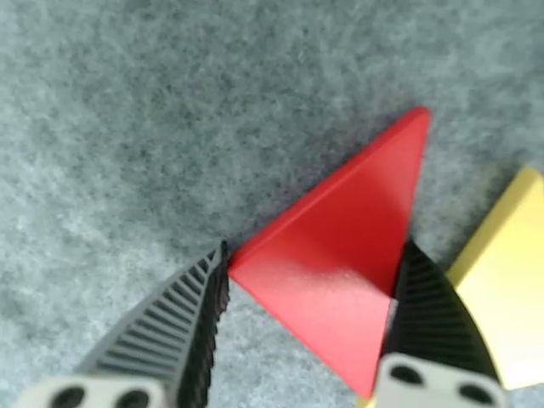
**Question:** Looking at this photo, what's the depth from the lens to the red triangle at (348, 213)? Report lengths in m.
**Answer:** Approximately 0.119 m.

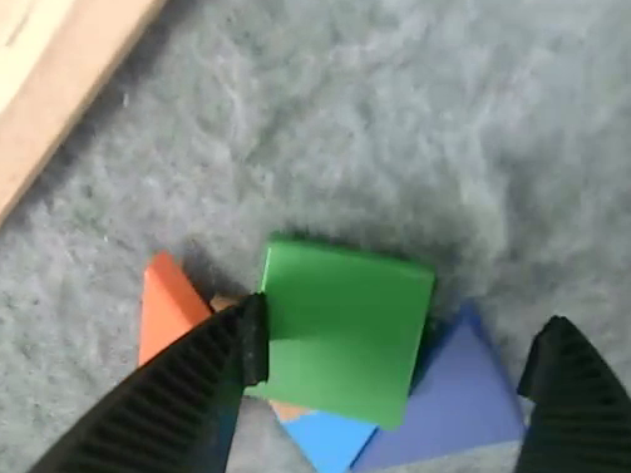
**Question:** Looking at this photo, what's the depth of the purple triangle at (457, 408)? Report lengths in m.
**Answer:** Approximately 0.134 m.

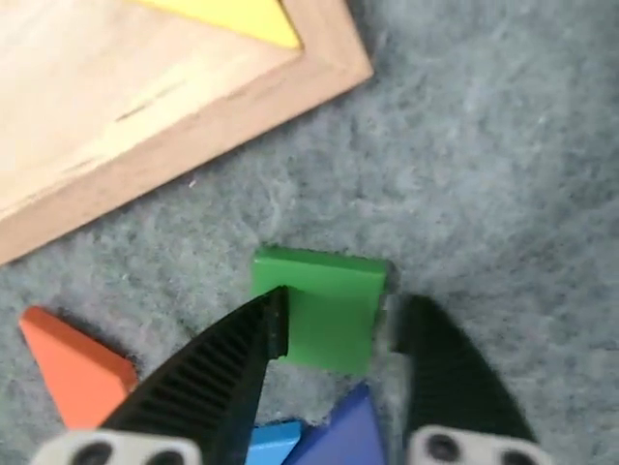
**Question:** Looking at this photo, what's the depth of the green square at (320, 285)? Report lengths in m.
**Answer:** Approximately 0.117 m.

